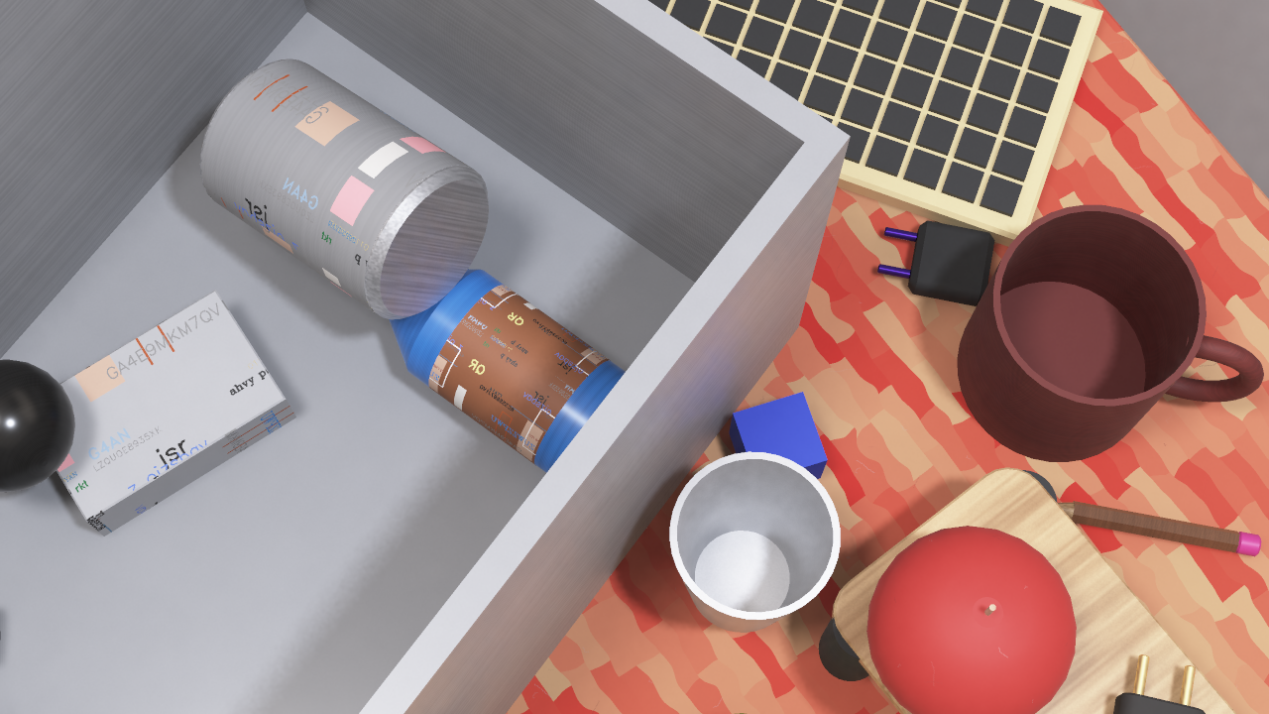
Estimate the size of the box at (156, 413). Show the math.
Real span ≈ 10.0 cm
Endpoints: (58, 474), (255, 352)
Apparent span = √((255 - 58)² + (474 - 352)²) = 232 px
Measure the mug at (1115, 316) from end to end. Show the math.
Real span ≈ 12.1 cm
Endpoints: (958, 379), (1201, 283)
Apparent span = √((1201 - 958)² + (379 - 283)²) = 261 px
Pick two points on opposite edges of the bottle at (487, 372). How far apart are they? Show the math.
Real span ≈ 5.6 cm
Endpoints: (460, 410), (535, 307)
Apparent span = √((535 - 460)² + (410 - 307)²) = 127 px
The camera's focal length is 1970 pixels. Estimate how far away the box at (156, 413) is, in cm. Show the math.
Distance from the camera = focal length × real span / apparent span = 1970 × 10.0 / 232 = 84.9 cm
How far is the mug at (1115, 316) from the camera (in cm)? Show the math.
Distance from the camera = focal length × real span / apparent span = 1970 × 12.1 / 261 = 91.3 cm
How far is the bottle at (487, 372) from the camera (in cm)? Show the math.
Distance from the camera = focal length × real span / apparent span = 1970 × 5.6 / 127 = 86.9 cm
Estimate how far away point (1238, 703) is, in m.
0.872
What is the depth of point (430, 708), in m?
0.690
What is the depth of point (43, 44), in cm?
78.1
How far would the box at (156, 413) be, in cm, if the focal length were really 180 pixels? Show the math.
Distance from the camera = focal length × real span / apparent span = 180 × 10.0 / 232 = 7.8 cm
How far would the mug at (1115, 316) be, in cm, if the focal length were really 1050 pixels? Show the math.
Distance from the camera = focal length × real span / apparent span = 1050 × 12.1 / 261 = 48.7 cm
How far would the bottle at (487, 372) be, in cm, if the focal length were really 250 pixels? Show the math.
Distance from the camera = focal length × real span / apparent span = 250 × 5.6 / 127 = 11.0 cm
